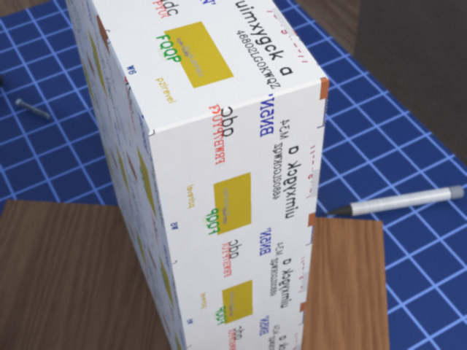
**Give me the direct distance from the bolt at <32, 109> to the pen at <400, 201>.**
Roughly 285mm

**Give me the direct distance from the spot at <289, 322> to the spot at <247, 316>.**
Roughly 29mm

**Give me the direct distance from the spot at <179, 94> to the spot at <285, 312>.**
Roughly 142mm

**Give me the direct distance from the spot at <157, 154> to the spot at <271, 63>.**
Roughly 45mm

